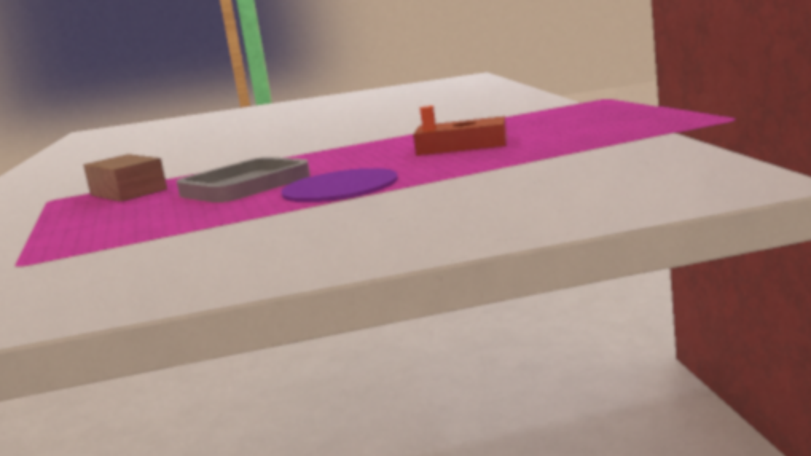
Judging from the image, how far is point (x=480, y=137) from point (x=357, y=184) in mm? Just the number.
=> 153
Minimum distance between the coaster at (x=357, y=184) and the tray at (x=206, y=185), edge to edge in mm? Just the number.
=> 13
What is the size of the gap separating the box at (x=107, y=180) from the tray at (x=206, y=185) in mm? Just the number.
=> 33
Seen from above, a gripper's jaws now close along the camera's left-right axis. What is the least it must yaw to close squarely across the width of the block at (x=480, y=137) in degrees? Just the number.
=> 80
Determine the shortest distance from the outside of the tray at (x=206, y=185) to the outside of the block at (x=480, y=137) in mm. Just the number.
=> 104
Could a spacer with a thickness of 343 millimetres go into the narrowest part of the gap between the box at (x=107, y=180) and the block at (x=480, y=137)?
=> No
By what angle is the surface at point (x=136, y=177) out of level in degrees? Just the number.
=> 90
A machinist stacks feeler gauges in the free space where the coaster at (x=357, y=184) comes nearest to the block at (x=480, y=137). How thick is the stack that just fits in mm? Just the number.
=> 63
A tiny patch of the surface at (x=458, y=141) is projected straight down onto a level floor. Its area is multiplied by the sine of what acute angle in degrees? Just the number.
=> 0
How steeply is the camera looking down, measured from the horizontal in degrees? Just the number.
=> 16
